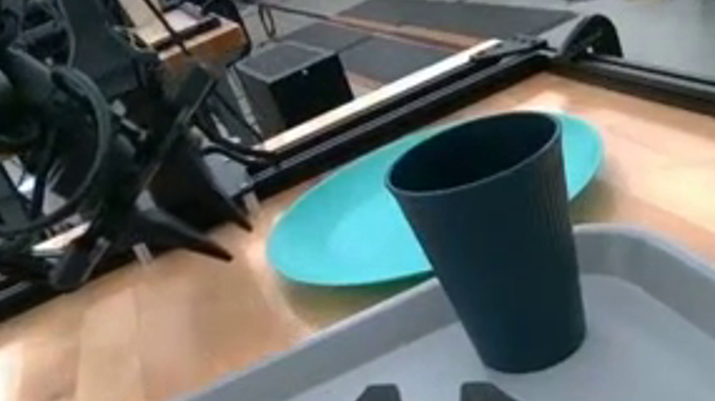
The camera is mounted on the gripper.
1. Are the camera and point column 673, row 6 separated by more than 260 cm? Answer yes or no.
yes
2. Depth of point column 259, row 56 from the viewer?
279.5 cm
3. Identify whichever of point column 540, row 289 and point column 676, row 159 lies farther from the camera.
point column 676, row 159
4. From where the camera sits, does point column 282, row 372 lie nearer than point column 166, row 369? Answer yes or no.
yes
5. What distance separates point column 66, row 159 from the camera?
53.3 cm
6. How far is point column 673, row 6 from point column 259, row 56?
195.8 cm
